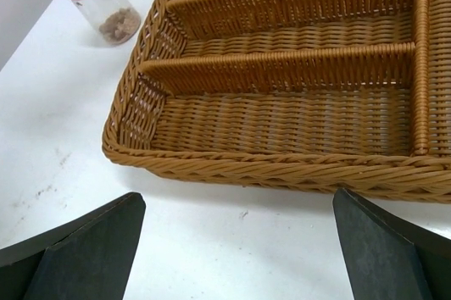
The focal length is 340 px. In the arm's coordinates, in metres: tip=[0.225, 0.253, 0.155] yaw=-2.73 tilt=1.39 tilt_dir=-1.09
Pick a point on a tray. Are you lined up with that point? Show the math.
Tray: at (315, 118)
Where the gripper would land if lowered straight down: (307, 257)
Error right in the image ~ 0.021 m
Error up in the image ~ 0.118 m
Image right, in the arm's axes = (cos(yaw), sin(yaw)) = (cos(-2.73), sin(-2.73)) = (-0.916, -0.400)
Image up, in the arm's axes = (-sin(yaw), cos(yaw)) = (0.400, -0.916)
Move = error right * image right + error up * image up = 0.021 * (-0.916, -0.400) + 0.118 * (0.400, -0.916) = (0.028, -0.116) m
Goal = tip + move = (0.225, 0.253) + (0.028, -0.116) = (0.253, 0.137) m
Length of the move = sqrt(0.028**2 + (-0.116)**2) = 0.119 m
Lined up (within 0.02 m)? 0.119 >= 0.02, so no
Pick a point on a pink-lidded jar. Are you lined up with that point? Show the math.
Pink-lidded jar: at (103, 12)
Where the gripper would land if lowered straight down: (307, 257)
Error right in the image ~ -0.224 m
Error up in the image ~ 0.318 m
Image right, in the arm's axes = (cos(yaw), sin(yaw)) = (cos(-2.73), sin(-2.73)) = (-0.916, -0.400)
Image up, in the arm's axes = (-sin(yaw), cos(yaw)) = (0.400, -0.916)
Move = error right * image right + error up * image up = -0.224 * (-0.916, -0.400) + 0.318 * (0.400, -0.916) = (0.332, -0.202) m
Goal = tip + move = (0.225, 0.253) + (0.332, -0.202) = (0.557, 0.051) m
Length of the move = sqrt(0.332**2 + (-0.202)**2) = 0.389 m
Lined up (within 0.02 m)? 0.389 >= 0.02, so no
